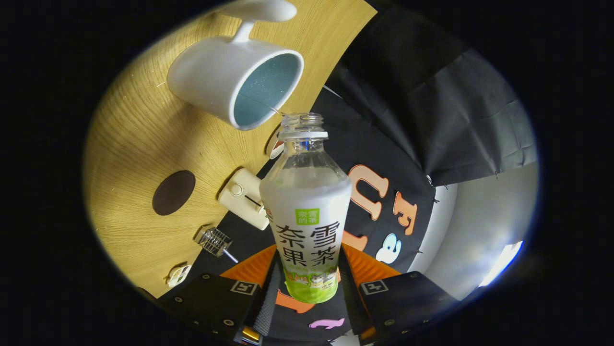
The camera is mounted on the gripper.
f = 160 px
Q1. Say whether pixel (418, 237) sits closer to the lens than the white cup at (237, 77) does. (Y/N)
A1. N

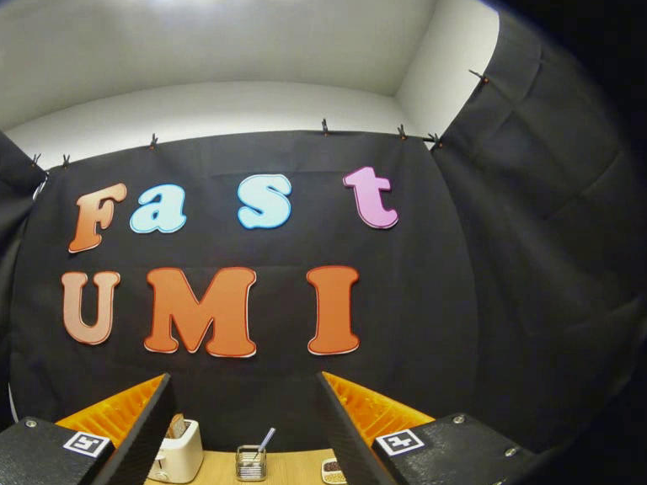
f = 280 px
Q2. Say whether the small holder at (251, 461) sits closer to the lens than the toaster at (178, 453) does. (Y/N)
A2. N

